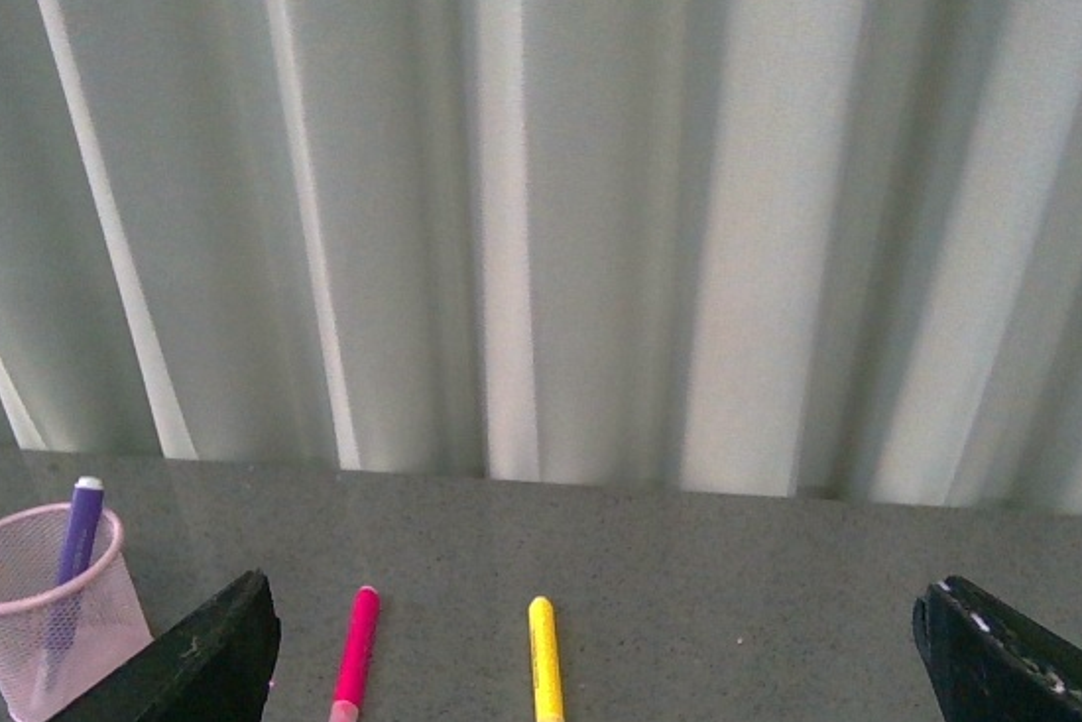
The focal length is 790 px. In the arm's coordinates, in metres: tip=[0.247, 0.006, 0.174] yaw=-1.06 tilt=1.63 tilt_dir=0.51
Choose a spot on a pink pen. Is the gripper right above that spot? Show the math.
Pink pen: at (349, 697)
Going straight down, the gripper lands: below the picture
Offset right in the picture ≈ -0.116 m
Offset up in the picture ≈ 0.247 m
Picture right, in the arm's axes = (cos(yaw), sin(yaw)) = (cos(-1.06), sin(-1.06)) = (0.489, -0.872)
Picture up, in the arm's axes = (-sin(yaw), cos(yaw)) = (0.872, 0.489)
Move = offset right * picture right + offset up * picture up = -0.116 * (0.489, -0.872) + 0.247 * (0.872, 0.489) = (0.159, 0.222) m
Target = tip + move = (0.247, 0.006) + (0.159, 0.222) = (0.406, 0.228) m
Distance to move = sqrt(0.159^2 + 0.222^2) = 0.273 m
Lined up (within 0.02 m)? 0.273 >= 0.02, so no
